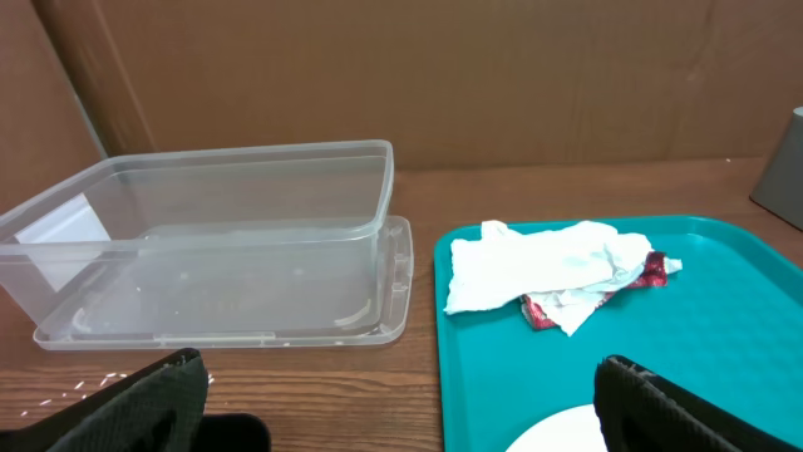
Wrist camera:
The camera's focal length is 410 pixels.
How far away from the fingertips is the tray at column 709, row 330?
Answer: 31.3 cm.
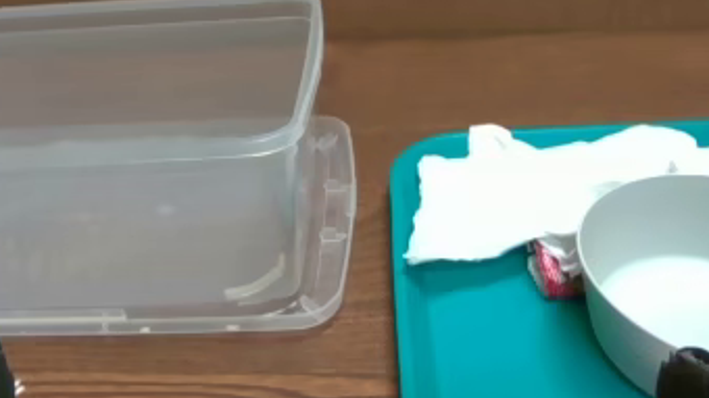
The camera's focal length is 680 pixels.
How far away from the fingertips is the tray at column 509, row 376?
Answer: 21.7 cm.
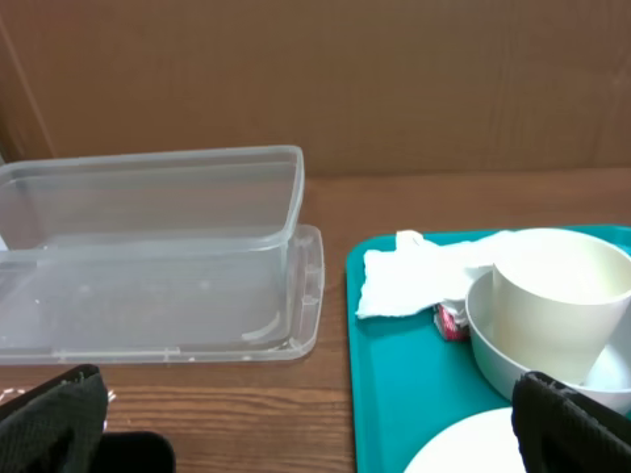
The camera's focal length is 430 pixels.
How far away from the fingertips is the cup at column 565, row 276?
Answer: 23.2 cm.
